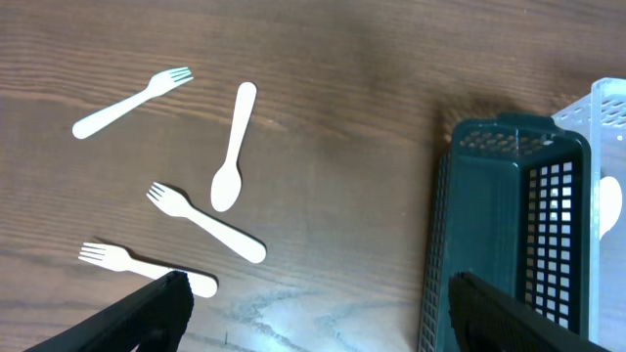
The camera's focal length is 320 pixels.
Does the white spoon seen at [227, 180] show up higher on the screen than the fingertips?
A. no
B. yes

B

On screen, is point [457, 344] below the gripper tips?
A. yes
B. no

A

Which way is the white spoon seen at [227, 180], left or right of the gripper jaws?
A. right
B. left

B

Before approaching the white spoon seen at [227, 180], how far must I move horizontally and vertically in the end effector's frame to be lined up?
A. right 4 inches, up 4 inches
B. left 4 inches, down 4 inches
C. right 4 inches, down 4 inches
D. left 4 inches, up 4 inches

B

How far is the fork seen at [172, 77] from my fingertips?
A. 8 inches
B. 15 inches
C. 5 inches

B

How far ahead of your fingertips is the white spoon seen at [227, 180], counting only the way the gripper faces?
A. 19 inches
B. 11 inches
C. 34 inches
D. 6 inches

B

